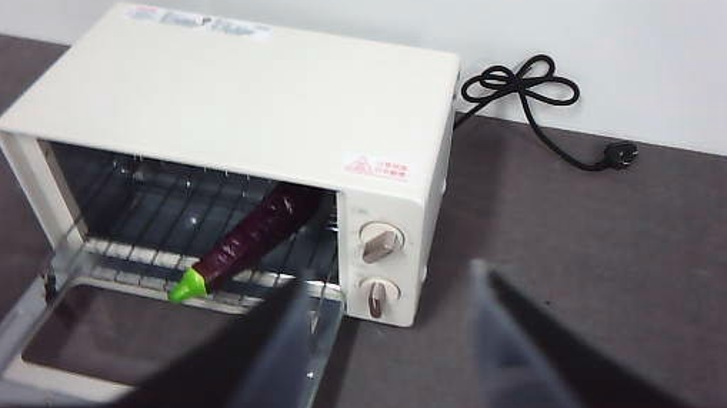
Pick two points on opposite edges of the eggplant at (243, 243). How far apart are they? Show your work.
True size ≈ 3.4 cm
Opposite edges: (232, 231), (258, 259)
Apparent size = √((258 − 232)² + (259 − 231)²) = 38 px
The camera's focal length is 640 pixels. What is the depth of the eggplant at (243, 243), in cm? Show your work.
Distance from the camera = focal length × true size ÷ apparent size = 640 × 3.4 ÷ 38 = 57.3 cm
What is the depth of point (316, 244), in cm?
65.8
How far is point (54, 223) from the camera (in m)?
0.602
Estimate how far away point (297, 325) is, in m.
0.108
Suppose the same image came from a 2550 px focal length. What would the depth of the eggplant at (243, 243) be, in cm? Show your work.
Distance from the camera = focal length × true size ÷ apparent size = 2550 × 3.4 ÷ 38 = 228.2 cm
